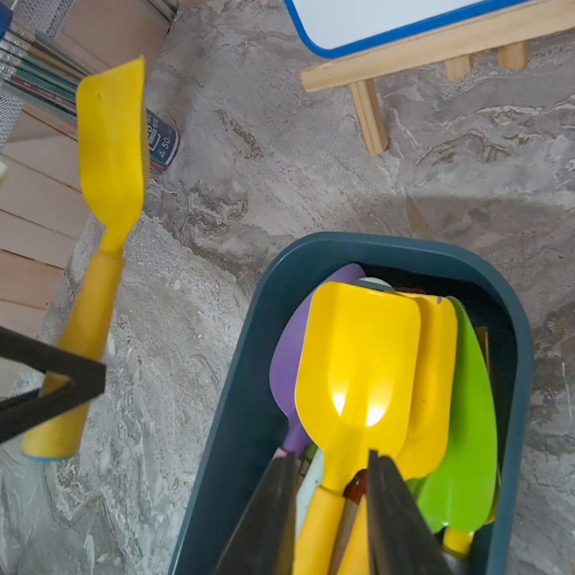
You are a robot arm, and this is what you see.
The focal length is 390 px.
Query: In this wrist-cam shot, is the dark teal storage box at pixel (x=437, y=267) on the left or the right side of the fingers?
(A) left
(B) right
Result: B
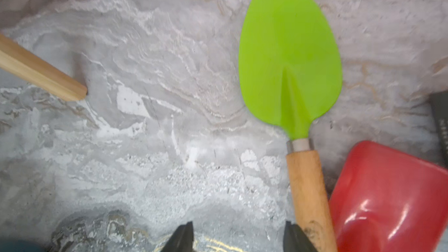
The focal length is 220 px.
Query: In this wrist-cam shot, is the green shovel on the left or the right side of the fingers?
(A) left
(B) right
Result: B
